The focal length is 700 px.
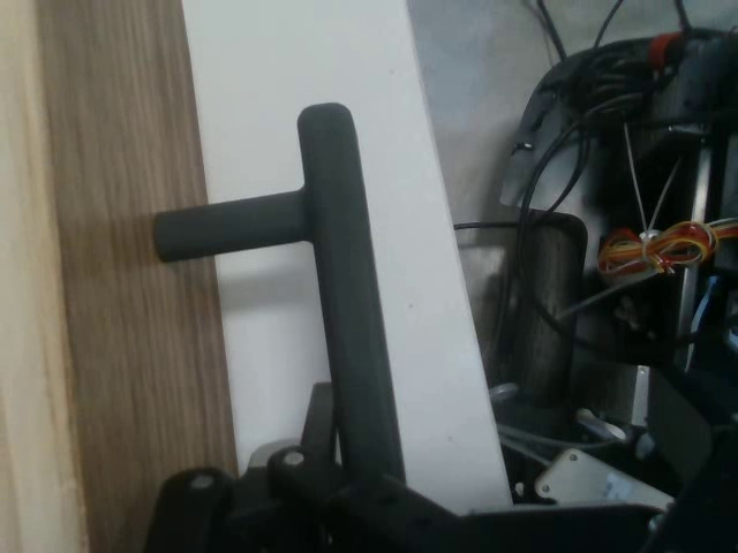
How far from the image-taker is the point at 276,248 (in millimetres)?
248

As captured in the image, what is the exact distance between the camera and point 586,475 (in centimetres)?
56.7

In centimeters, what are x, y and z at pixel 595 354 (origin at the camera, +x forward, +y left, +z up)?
(61.0, -19.6, -6.9)

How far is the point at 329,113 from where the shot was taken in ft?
0.534

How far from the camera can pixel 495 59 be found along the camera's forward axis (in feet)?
2.477

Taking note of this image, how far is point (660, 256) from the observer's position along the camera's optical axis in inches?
19.60

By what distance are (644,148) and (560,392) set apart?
21.9cm

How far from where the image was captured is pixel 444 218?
0.245 metres

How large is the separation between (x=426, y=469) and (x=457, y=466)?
0.035ft

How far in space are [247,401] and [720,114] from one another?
445mm

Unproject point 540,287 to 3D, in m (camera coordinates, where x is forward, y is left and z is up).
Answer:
(0.630, -0.154, -0.011)

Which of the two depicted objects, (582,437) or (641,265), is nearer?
(641,265)

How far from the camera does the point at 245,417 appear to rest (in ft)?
0.795

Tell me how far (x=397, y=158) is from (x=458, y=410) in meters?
0.091

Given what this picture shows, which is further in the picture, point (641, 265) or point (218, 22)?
point (641, 265)

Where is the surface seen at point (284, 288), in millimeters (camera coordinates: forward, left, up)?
(246, 30, -5)

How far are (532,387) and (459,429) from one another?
405 millimetres

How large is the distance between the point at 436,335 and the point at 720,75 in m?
0.410

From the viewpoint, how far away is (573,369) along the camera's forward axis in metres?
0.620

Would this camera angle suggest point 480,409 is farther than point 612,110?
No

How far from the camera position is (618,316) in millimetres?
607

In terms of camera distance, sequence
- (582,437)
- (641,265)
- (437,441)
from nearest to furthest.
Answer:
(437,441)
(641,265)
(582,437)

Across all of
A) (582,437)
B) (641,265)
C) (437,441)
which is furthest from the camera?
(582,437)
